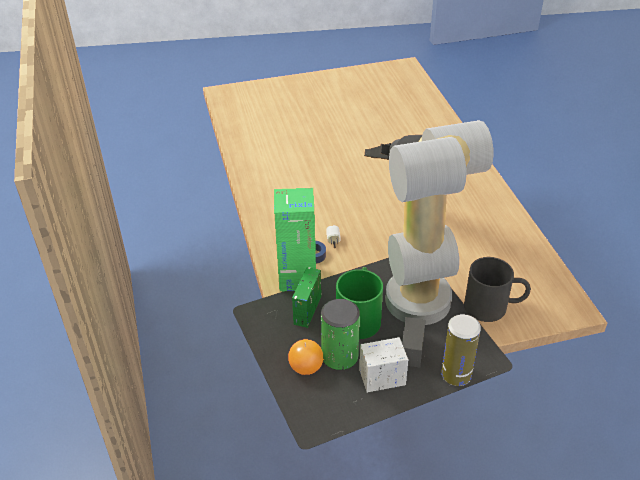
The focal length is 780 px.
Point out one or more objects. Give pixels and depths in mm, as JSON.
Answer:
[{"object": "can", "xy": [340, 333], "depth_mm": 1317}]

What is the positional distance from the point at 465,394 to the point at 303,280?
865 millimetres

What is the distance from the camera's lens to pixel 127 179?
2.856 meters

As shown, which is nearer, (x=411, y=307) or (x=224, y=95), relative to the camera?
(x=411, y=307)

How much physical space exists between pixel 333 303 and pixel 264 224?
1.317ft

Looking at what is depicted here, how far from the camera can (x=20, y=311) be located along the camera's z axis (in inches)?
93.25

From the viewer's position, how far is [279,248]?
1457 millimetres

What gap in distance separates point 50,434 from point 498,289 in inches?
50.38

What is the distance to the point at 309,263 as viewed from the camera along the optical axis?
1.487 meters

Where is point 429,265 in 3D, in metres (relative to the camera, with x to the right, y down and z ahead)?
(0.195, 0.045, 1.381)

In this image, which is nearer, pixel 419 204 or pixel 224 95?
pixel 419 204

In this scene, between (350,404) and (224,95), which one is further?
(224,95)

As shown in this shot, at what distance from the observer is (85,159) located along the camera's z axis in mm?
1667

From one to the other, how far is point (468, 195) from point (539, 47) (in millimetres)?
2080

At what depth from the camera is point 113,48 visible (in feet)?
11.814

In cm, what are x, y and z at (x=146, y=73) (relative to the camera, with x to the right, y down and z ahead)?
(-76.6, -73.5, 342.7)

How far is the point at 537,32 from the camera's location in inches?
144.49

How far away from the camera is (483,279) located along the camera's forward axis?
1503 mm
